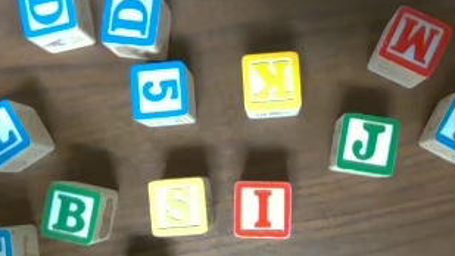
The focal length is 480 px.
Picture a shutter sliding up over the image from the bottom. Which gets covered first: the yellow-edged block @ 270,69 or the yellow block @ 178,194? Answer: the yellow block
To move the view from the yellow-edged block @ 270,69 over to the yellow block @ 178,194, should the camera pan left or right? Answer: left
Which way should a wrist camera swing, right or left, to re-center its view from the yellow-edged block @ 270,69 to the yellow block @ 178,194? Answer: left
